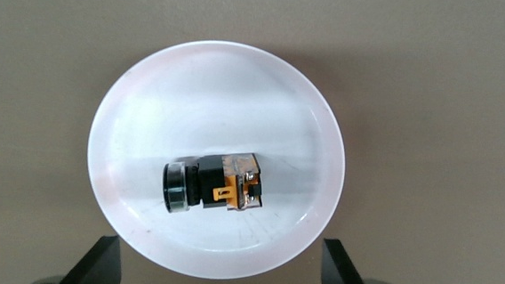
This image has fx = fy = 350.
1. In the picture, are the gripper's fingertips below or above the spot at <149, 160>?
Below.
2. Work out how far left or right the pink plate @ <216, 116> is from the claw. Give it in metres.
Left 0.011 metres.
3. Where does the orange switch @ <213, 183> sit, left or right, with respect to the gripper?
Left.
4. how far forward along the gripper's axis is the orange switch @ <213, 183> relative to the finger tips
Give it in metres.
About 0.072 metres.
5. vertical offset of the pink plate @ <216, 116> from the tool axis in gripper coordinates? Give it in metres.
Up 0.053 metres.
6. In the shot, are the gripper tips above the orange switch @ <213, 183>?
No.
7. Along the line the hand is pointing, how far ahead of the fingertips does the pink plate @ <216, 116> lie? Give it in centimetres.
About 10.0 centimetres.
